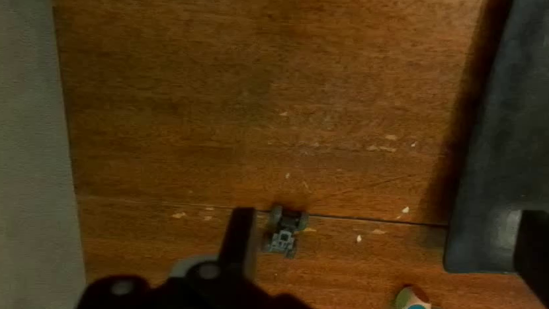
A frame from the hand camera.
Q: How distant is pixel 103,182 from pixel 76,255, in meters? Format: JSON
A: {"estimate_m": 1.093}
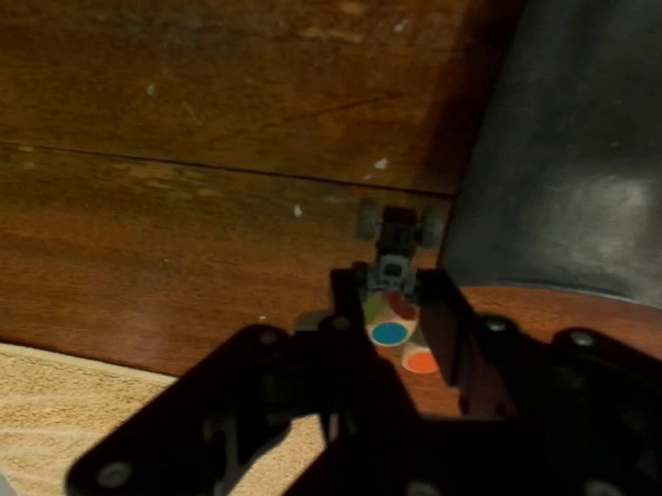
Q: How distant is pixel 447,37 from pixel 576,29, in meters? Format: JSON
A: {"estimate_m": 0.036}
